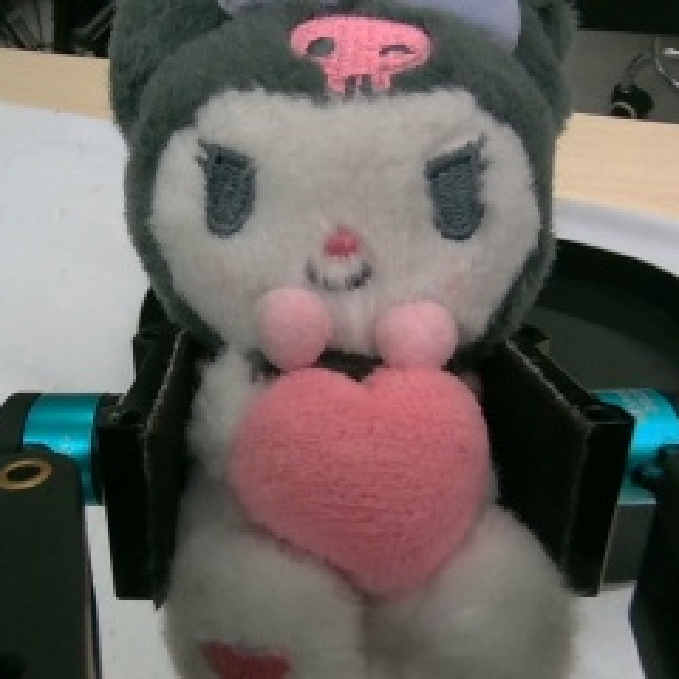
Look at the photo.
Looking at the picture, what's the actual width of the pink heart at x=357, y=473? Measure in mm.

About 29 mm across.

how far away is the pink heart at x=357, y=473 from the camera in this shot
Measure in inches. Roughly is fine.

I'd estimate 3 in.

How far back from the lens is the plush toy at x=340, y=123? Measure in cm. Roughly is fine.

I'd say 7 cm.

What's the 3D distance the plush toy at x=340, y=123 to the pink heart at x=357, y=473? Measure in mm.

Around 40 mm.

